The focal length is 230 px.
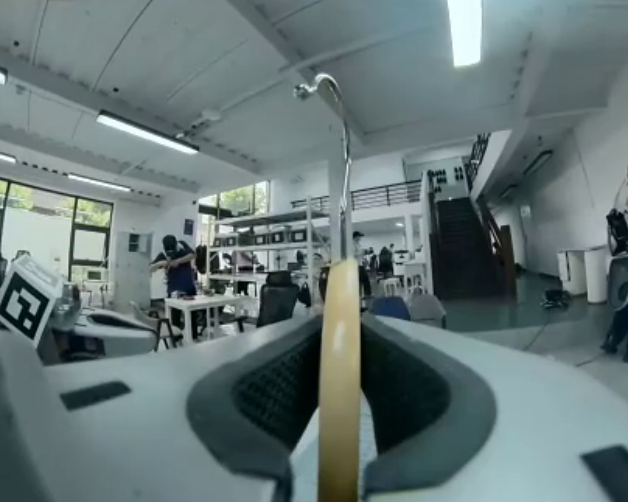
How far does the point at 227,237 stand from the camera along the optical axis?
11.683ft

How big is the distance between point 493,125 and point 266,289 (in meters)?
3.288

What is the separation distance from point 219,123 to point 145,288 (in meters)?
4.564

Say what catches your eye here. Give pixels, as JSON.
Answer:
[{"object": "metal hook", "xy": [344, 182]}]

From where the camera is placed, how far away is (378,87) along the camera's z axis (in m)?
1.862

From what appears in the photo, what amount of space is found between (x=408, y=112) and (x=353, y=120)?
663 millimetres

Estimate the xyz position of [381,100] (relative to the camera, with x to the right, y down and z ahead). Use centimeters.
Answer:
(68.9, -157.2, 205.1)

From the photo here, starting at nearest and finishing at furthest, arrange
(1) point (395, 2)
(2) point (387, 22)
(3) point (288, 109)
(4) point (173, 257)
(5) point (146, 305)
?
1. (1) point (395, 2)
2. (2) point (387, 22)
3. (3) point (288, 109)
4. (4) point (173, 257)
5. (5) point (146, 305)

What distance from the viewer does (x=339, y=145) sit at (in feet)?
9.790

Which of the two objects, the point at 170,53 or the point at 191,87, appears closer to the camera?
the point at 170,53

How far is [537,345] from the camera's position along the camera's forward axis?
1831 millimetres

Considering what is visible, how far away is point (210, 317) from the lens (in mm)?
3648

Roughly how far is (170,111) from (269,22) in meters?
1.658

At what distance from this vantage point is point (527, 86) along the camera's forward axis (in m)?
1.320

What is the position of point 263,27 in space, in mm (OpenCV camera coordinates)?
(-398, -1460, 1128)

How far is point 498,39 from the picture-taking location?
3.360ft

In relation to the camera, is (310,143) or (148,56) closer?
(148,56)

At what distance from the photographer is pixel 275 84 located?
1856mm
